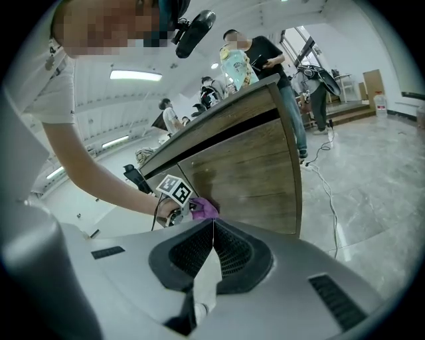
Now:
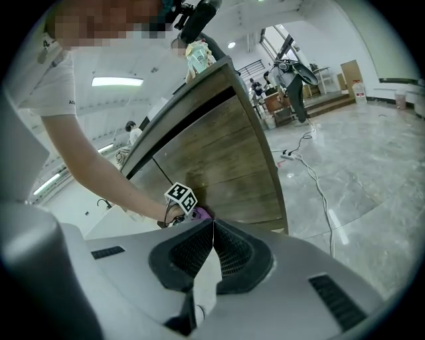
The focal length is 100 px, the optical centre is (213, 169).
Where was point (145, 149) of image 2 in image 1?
[170, 154]
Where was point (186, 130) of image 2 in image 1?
[220, 144]
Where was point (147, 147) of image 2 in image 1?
[173, 153]
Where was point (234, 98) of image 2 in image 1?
[277, 121]
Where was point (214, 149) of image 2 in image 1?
[247, 167]
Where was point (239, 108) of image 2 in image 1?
[280, 132]
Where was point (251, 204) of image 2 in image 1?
[270, 219]
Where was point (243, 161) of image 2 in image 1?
[273, 182]
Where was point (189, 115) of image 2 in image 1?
[226, 130]
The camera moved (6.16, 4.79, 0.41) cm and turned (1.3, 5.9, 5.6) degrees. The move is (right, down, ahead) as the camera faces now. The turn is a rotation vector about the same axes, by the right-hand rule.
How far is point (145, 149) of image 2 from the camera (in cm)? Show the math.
In image 1: (170, 154)
Lens distortion: too large to triangulate
Depth by eye ≈ 34.7 cm
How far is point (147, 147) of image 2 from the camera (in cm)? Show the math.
In image 1: (173, 153)
Lens distortion: too large to triangulate
Depth by eye ≈ 33.9 cm
